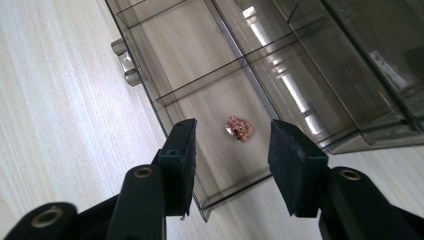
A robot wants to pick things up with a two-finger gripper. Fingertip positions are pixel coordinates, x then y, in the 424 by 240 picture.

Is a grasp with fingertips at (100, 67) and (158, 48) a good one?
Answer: Yes

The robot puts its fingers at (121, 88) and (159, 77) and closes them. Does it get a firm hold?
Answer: Yes

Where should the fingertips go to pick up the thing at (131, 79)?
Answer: [[119, 98], [165, 76]]

